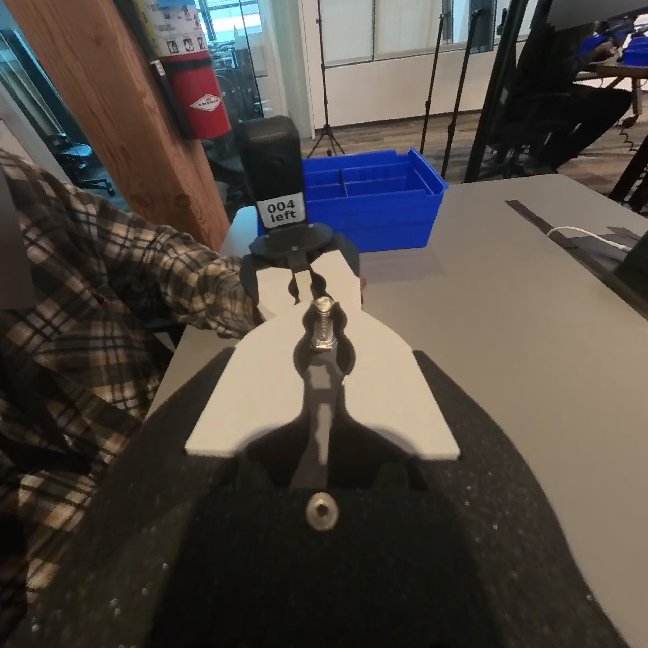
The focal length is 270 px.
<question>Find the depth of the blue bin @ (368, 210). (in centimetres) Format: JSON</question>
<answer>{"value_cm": 40.8}</answer>
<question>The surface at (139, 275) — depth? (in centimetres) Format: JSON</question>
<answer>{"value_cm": 37.0}</answer>
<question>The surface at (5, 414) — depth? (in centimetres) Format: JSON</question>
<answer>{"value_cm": 21.3}</answer>
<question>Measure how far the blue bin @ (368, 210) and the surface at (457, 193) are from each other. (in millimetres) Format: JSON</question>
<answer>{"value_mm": 333}</answer>
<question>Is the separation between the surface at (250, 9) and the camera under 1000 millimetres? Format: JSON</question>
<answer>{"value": false}</answer>
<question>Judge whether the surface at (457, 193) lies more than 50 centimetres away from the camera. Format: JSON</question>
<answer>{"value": true}</answer>
